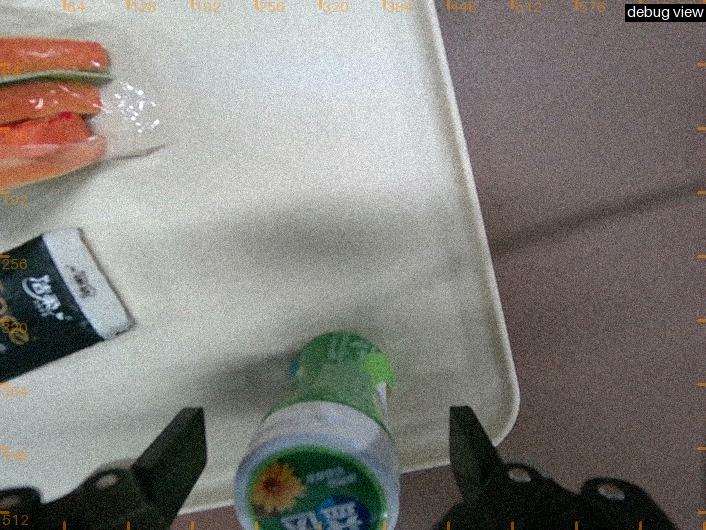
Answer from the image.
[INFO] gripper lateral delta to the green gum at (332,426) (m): 0.002 to the right
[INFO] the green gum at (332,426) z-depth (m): 0.133
